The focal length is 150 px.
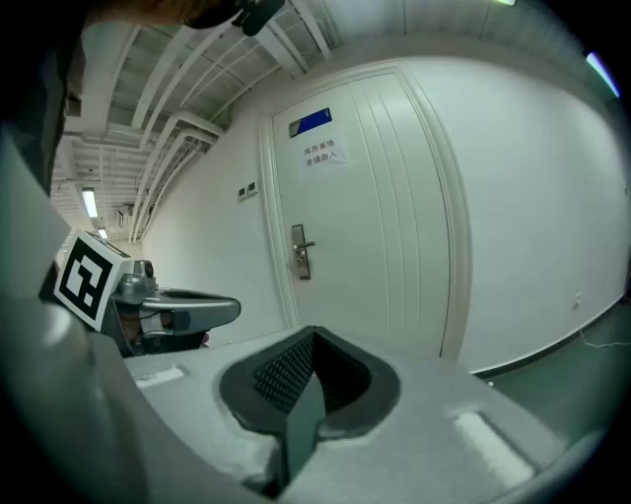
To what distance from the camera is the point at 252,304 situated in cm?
109.3

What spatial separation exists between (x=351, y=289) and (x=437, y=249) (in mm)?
466

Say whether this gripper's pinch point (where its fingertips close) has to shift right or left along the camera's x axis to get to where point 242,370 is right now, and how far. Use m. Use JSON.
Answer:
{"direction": "left", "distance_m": 0.026}

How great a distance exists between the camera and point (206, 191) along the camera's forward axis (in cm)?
120.3

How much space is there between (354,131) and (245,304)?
1.419 meters

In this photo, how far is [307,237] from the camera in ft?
2.747

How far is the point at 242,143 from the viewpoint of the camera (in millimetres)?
959

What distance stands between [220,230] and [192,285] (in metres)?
1.063

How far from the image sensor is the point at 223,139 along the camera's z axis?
1055 mm

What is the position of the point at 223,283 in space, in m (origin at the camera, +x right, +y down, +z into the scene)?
(-0.858, 0.295, 1.229)

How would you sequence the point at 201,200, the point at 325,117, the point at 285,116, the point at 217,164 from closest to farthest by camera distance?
the point at 325,117 → the point at 285,116 → the point at 217,164 → the point at 201,200

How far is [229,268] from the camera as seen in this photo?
1158 mm

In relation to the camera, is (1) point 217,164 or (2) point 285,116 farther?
(1) point 217,164

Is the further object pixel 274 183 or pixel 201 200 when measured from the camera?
pixel 201 200

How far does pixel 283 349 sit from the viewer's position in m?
0.076

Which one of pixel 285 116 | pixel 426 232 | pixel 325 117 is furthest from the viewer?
pixel 285 116

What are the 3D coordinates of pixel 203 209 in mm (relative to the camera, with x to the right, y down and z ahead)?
(-1123, -419, 1247)

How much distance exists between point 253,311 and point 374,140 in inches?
55.11

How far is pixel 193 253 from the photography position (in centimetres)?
143.0

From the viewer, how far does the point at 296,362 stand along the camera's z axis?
0.269ft

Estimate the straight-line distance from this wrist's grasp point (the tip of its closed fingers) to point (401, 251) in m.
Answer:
0.676

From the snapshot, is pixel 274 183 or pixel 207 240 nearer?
pixel 274 183

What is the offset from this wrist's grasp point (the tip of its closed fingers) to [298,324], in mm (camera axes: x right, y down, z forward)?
(-115, 441, 832)

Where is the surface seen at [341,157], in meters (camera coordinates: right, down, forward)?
(0.132, -0.495, 0.699)

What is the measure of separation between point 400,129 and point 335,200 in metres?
0.503

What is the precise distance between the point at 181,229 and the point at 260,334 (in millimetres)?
1658

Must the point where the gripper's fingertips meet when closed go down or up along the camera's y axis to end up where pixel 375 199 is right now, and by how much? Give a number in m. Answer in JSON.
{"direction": "up", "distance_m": 0.302}
